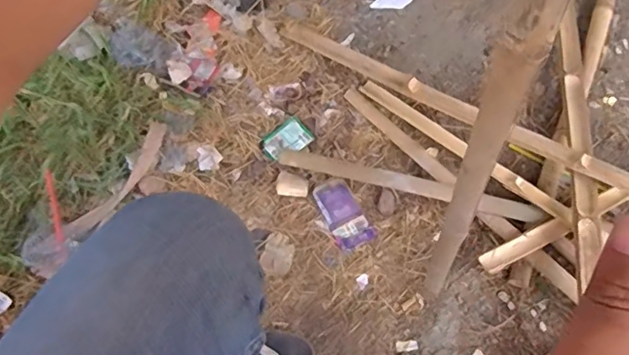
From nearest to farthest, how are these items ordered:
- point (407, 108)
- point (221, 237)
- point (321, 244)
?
point (221, 237)
point (321, 244)
point (407, 108)

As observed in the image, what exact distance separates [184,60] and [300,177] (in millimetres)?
334

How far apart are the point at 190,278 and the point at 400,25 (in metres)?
0.834

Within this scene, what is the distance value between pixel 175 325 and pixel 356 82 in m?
0.726

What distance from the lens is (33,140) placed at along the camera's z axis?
3.037 feet

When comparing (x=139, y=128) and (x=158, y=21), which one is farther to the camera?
(x=158, y=21)

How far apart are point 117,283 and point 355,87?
72.2 cm

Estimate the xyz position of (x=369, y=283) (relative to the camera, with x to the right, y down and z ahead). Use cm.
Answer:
(9.1, 17.7, 87.9)

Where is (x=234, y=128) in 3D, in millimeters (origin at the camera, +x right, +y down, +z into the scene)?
(-149, -92, 998)

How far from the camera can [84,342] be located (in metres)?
0.409

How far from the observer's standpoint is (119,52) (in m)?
1.018

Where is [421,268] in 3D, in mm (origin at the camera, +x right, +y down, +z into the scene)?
(182, 154, 895)

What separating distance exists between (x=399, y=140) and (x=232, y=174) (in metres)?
0.316

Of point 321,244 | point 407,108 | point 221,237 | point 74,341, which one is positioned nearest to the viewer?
point 74,341

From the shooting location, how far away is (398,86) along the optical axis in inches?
39.29

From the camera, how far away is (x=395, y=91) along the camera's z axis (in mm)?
1008

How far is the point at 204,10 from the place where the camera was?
1080mm

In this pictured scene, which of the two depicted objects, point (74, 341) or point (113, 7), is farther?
point (113, 7)

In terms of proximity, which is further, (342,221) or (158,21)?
(158,21)

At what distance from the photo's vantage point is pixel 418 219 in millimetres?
939

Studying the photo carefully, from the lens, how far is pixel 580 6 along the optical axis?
1183 millimetres

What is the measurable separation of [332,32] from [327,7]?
0.216ft

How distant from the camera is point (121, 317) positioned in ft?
1.368
